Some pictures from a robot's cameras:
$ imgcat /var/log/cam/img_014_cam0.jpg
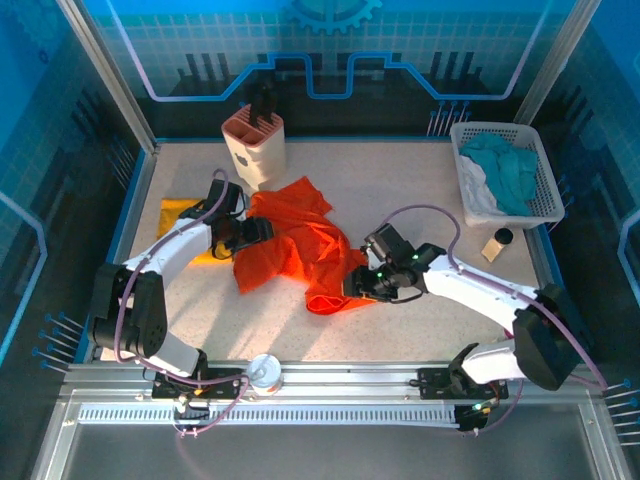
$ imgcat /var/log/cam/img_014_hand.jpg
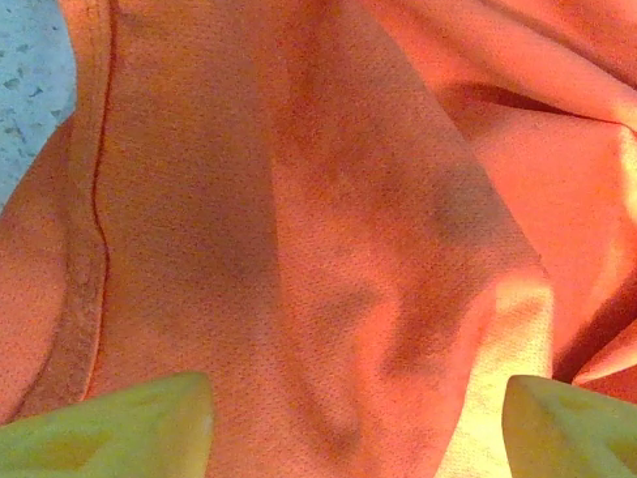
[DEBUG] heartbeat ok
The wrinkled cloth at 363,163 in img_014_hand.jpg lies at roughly 6.0 inches from the camera.
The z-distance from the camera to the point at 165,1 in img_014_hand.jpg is 5.1 inches.
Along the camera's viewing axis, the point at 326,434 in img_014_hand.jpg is 6.1 inches out.
